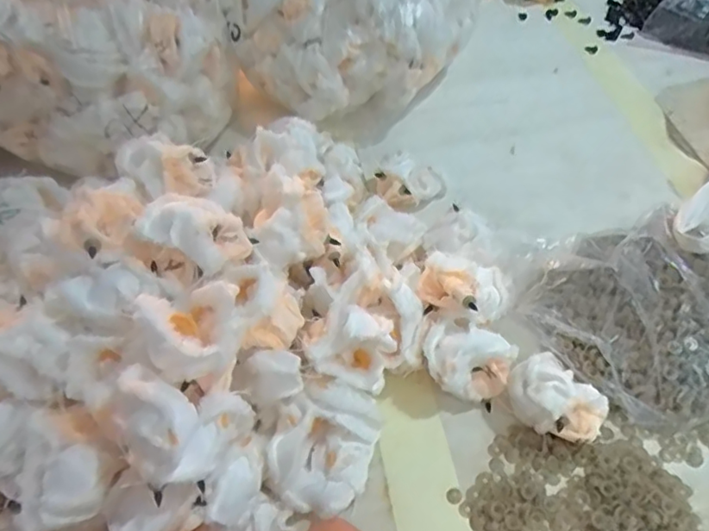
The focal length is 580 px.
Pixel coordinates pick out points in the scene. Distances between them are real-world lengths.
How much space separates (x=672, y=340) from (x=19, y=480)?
39.4 cm

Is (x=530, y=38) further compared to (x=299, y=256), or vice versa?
(x=530, y=38)

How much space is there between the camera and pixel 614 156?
0.553 m

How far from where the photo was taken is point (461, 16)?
1.866 feet

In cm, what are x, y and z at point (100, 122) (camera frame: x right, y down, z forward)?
(-20.6, -11.6, 46.7)

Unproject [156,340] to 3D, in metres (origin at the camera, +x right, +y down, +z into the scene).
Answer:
(-0.093, 0.036, 0.272)

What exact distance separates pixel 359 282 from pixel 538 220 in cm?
20.9

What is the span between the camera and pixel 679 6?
622 millimetres

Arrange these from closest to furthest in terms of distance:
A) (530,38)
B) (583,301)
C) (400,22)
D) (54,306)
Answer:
(54,306)
(583,301)
(400,22)
(530,38)

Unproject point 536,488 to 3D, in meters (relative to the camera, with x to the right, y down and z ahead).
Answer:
(0.110, 0.134, 0.348)

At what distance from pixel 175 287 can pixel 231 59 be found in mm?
289

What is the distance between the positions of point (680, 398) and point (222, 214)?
308 mm

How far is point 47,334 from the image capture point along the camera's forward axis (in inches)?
12.53

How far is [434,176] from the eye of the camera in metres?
0.508

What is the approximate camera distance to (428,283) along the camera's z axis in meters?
0.381

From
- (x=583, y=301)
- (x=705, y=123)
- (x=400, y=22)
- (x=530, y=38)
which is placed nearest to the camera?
(x=583, y=301)

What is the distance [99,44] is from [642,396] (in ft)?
1.534

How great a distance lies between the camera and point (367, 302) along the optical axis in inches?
15.16

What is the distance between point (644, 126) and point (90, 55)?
0.510 metres

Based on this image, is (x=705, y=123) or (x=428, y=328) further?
(x=705, y=123)

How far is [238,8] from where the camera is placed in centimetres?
53.9

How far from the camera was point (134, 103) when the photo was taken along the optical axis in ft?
1.512

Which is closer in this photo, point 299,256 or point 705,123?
point 299,256
